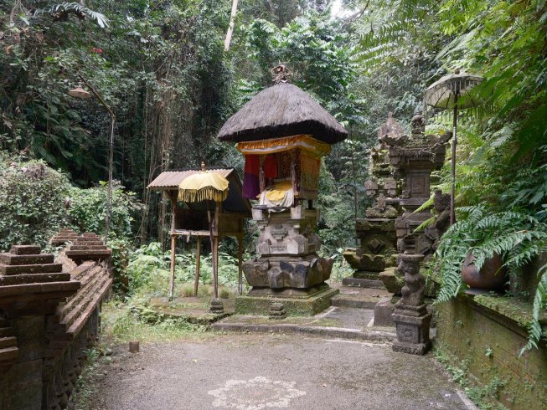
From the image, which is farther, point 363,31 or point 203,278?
point 203,278

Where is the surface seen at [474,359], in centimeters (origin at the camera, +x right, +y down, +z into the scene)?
(179, 138, 370)

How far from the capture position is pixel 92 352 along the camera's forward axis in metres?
4.73

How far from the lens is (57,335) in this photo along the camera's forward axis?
247 centimetres

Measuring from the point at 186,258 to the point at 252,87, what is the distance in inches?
235

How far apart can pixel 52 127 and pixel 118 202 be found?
11.7 ft

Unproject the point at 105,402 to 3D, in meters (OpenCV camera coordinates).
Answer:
(-1.44, 1.71, 3.66)

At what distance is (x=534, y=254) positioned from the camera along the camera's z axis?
281cm

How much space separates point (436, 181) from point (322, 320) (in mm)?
3634

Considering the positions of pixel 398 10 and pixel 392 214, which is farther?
pixel 392 214

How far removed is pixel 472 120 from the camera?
6600mm

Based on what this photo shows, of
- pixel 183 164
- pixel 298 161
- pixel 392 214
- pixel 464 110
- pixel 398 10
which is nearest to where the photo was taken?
pixel 398 10

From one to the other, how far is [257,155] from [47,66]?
6.99 metres

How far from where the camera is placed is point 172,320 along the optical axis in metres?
6.95

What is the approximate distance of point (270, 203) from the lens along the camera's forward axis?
7.77m

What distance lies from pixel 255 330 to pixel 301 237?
1907 millimetres

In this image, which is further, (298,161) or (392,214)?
(392,214)

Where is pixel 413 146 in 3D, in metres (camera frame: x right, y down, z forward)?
(2.28, -0.95, 6.79)

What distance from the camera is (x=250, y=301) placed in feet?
24.3

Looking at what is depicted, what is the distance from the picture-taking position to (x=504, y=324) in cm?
298

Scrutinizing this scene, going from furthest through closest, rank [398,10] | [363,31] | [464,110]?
[464,110], [363,31], [398,10]

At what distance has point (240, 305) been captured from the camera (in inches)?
293

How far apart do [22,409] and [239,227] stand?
257 inches
